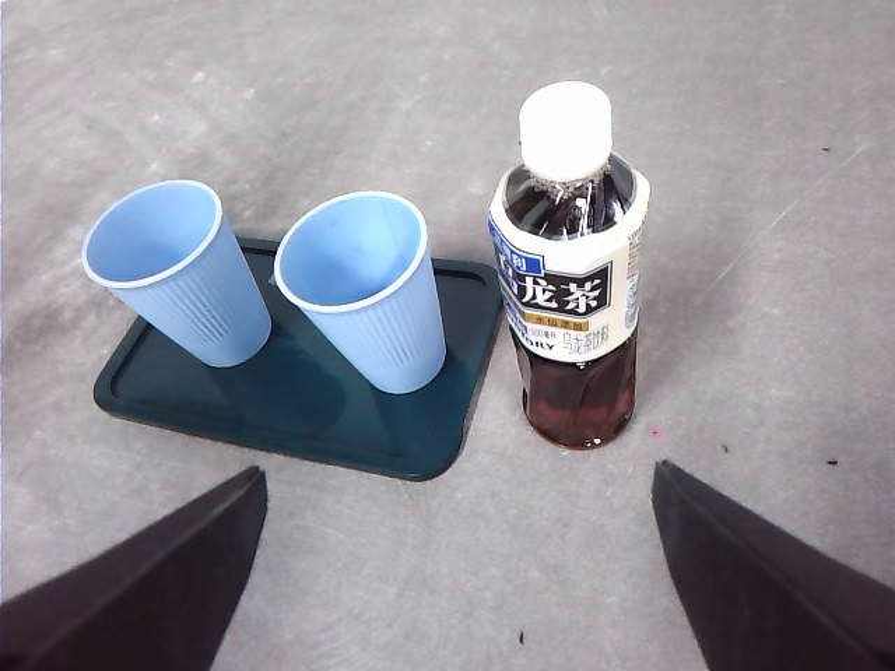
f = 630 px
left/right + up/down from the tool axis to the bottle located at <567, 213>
0.04 meters to the right and 0.03 meters up to line up with the bottle.

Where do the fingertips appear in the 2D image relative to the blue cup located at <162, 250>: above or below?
The fingertips appear below the blue cup located at <162, 250> in the 2D image.

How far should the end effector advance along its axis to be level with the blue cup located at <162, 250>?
Approximately 0.30 meters.

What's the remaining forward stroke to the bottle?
Close to 0.12 meters.

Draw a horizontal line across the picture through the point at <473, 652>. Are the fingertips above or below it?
In the picture, the fingertips are above the point at <473, 652>.

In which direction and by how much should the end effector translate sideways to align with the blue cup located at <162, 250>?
I'd say 0.19 meters to the left.

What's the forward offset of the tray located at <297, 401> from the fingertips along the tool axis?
0.26 meters ahead.

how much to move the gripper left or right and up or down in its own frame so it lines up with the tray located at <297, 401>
In the gripper's own frame, pointing the fingers straight at the tray located at <297, 401> calls for a shift of 0.11 meters to the left and 0.12 meters down.

